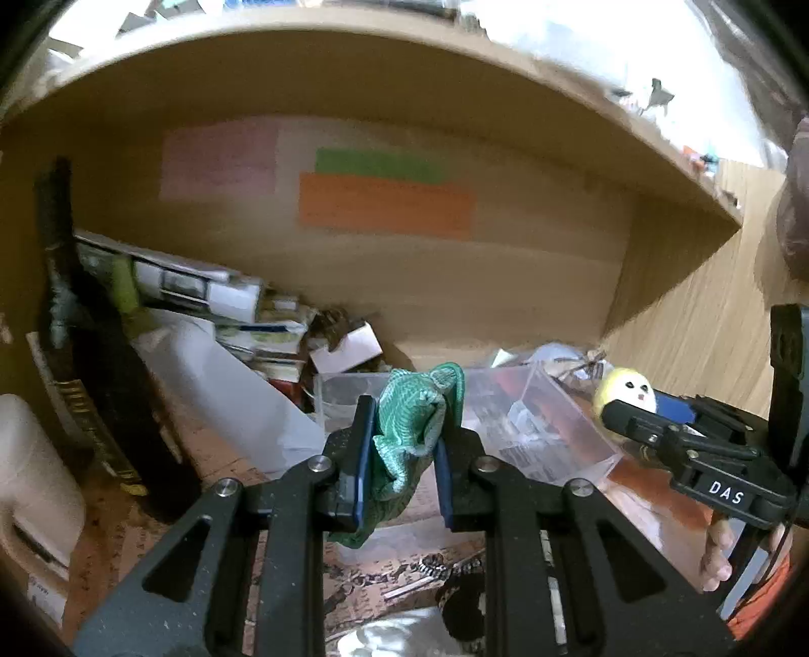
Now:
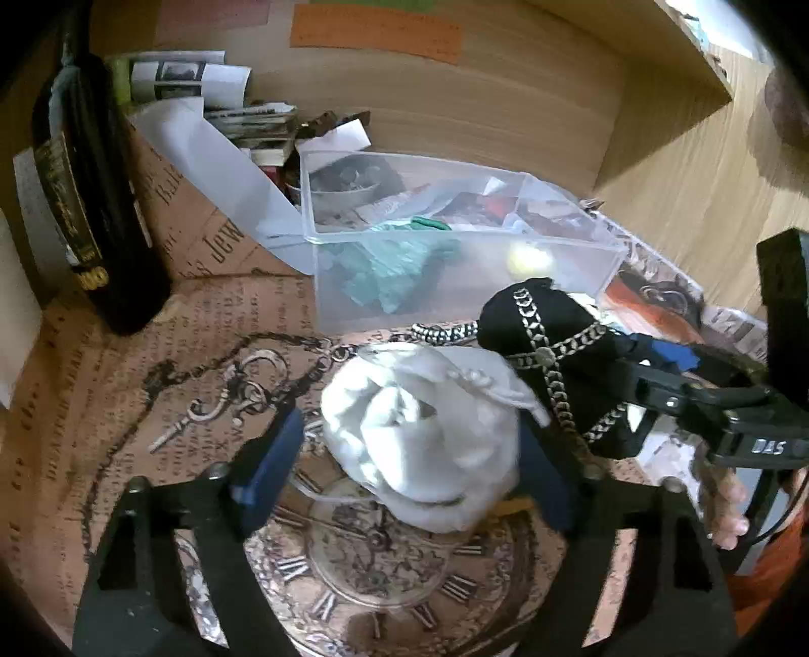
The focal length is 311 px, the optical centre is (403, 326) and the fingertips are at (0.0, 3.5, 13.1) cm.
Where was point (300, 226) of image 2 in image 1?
[316, 438]
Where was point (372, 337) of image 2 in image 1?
[384, 567]
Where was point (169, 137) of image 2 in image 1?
[185, 363]
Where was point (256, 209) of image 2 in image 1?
[275, 427]
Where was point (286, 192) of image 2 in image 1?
[301, 399]
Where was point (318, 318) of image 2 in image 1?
[339, 549]
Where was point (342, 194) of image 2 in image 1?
[355, 404]
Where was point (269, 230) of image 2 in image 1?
[289, 442]
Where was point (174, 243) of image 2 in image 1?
[203, 461]
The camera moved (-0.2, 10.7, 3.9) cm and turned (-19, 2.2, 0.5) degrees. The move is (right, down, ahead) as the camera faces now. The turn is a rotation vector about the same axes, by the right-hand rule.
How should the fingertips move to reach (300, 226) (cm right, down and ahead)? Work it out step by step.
Same point in image 1: (316, 438)
Lens distortion: too large to triangulate
Estimated depth: about 26.7 cm
Right of the camera: about -9.6 cm
Down from the camera: about -9.3 cm
Offset = (right, down, depth) - fingertips = (-9.6, -9.3, 26.7) - (0.0, 3.5, 13.1) = (-9.6, -12.8, 13.6) cm
If I closed now, would that point be between the fingertips? no
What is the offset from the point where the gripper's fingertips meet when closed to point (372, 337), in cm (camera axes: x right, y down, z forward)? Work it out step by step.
Same point in image 1: (384, 567)
Lens distortion: too large to triangulate
Estimated depth: about 19.3 cm
Right of the camera = (x - centre x) * depth / focal length = (372 - 403) * 19.3 / 311 = -1.9 cm
Down from the camera = (y - centre y) * depth / focal length = (337 - 326) * 19.3 / 311 = 0.7 cm
Offset = (right, down, depth) - fingertips = (-1.9, 0.7, 19.3) - (0.0, 3.5, 13.1) = (-1.9, -2.8, 6.2) cm
If I closed now, would that point be between the fingertips? no
